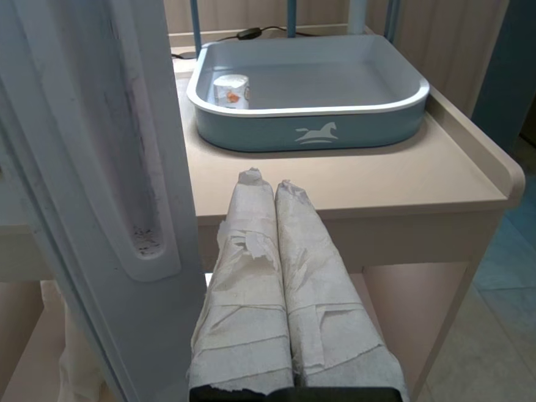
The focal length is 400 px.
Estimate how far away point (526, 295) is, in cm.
140.4
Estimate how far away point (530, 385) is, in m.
1.191
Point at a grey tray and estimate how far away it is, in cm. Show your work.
Pixel: (310, 126)
Edges: (189, 99), (429, 87)
Apparent size = √((429 − 189)² + (99 − 87)²) = 240 px
Real size ≈ 33.1 cm
Depth = focal length × real size / apparent size = 400 × 33.1 / 240 = 55.2 cm
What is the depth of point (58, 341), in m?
0.898
